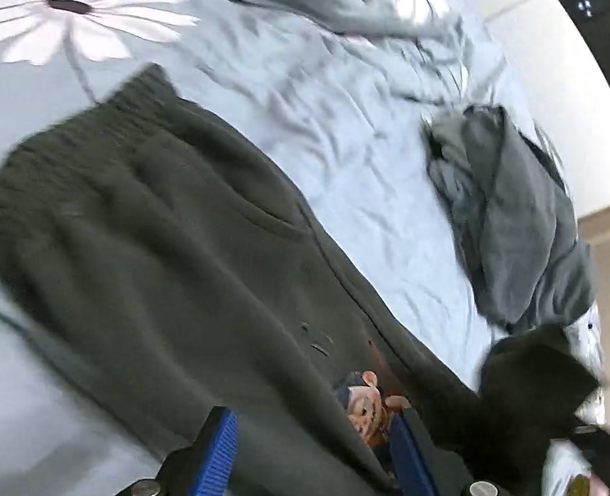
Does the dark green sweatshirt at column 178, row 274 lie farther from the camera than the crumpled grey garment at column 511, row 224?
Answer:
no
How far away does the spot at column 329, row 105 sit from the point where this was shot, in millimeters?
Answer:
370 mm.
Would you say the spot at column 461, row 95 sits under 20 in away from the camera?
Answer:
no
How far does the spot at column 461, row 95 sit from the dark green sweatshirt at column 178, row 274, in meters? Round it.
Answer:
It comes to 0.66 m.
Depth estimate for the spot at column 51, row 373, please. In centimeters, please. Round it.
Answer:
15 cm, roughly.
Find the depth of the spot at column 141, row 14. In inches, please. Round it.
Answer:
Depth: 12 in.
